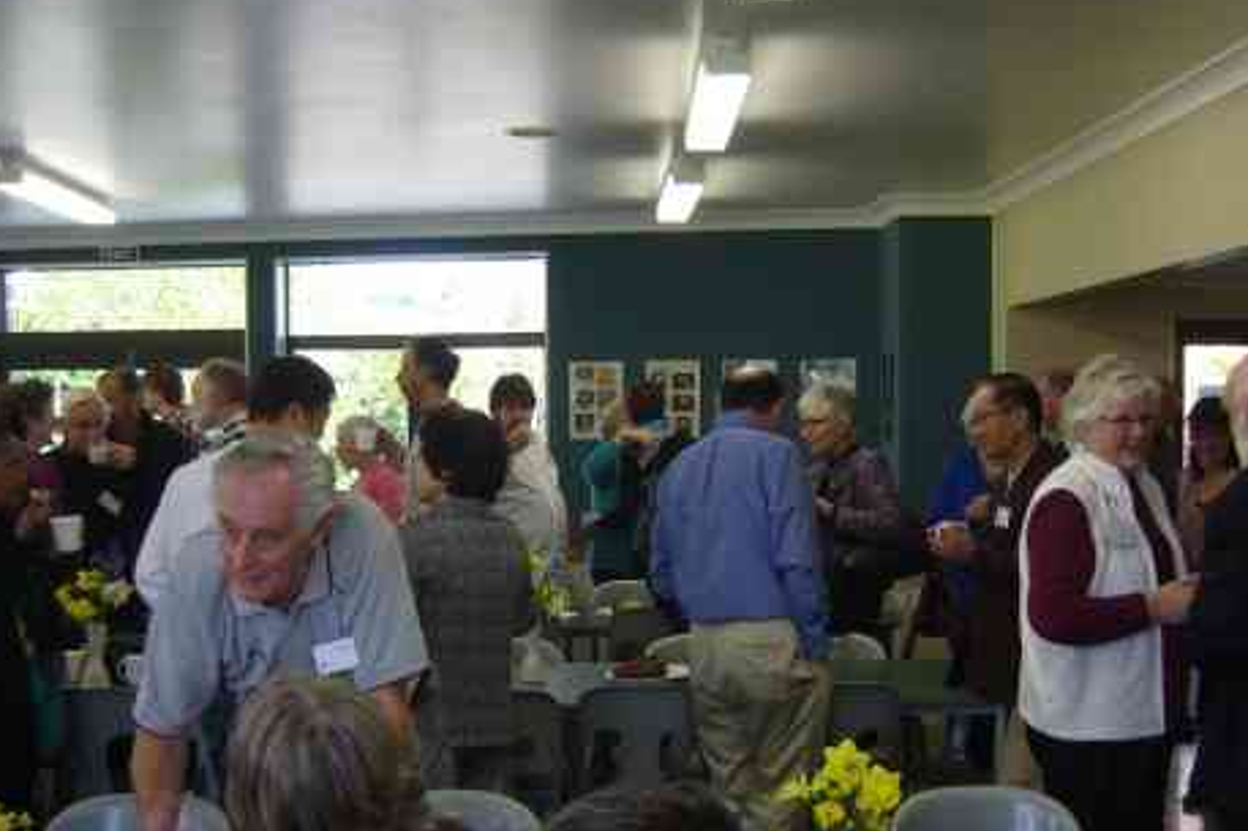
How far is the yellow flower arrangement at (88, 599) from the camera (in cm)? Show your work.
Edges: (54, 596), (132, 596)
Physical size ≈ 25.6 cm
Size in the image = 132 - 54 = 78 px
Focal length ≈ 1650 px
Distance from the camera = focal length · physical size / size in the image = 1650 · 25.6 / 78 = 541.5 cm
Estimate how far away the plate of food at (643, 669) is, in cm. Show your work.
Edges: (609, 668), (688, 668)
Physical size ≈ 26.9 cm
Size in the image = 688 - 609 = 79 px
Distance from the camera = focal length · physical size / size in the image = 1650 · 26.9 / 79 = 561.8 cm
